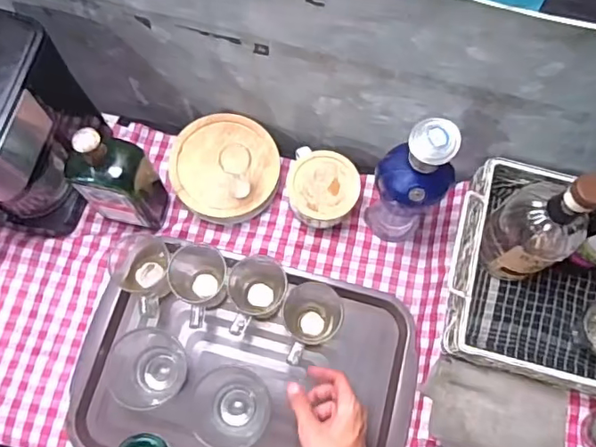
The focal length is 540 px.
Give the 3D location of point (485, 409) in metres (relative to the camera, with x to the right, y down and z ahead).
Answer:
(0.229, 0.227, 0.664)

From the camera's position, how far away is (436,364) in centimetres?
69.5

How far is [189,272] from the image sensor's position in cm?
73.5

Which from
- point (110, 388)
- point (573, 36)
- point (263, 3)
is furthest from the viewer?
point (110, 388)

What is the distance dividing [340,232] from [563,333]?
32.2cm

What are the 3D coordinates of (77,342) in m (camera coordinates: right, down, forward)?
(-0.301, 0.162, 0.741)

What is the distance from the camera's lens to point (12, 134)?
60.1cm

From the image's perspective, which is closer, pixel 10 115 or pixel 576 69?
pixel 576 69

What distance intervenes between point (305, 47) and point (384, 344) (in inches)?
15.91

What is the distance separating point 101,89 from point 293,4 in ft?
1.28

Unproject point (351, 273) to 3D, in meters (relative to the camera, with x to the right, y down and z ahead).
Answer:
(0.077, 0.072, 0.777)

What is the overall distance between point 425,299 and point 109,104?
1.815ft

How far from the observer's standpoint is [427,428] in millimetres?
674

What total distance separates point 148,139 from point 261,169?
189 mm

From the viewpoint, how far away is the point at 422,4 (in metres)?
0.51

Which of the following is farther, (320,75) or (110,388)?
(110,388)

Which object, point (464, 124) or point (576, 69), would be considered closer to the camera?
point (576, 69)

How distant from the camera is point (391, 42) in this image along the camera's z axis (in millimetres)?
561

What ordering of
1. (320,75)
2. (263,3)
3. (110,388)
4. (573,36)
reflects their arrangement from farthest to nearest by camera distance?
(110,388) → (320,75) → (263,3) → (573,36)

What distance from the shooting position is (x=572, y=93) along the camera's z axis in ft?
1.84

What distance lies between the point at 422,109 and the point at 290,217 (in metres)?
0.25

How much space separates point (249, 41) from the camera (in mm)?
622

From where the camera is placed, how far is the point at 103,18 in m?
0.65
